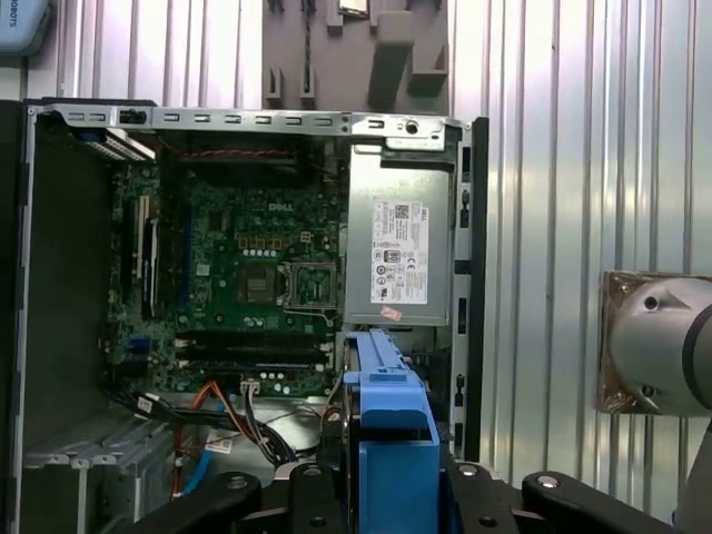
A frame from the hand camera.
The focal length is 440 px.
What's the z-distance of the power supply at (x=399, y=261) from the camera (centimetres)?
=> 33.4 centimetres.
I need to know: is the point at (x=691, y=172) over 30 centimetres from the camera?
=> Yes.
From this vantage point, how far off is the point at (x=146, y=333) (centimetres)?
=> 46.8 centimetres.
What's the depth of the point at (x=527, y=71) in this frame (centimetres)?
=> 50.3 centimetres.
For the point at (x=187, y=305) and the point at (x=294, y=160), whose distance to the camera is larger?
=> The point at (x=187, y=305).
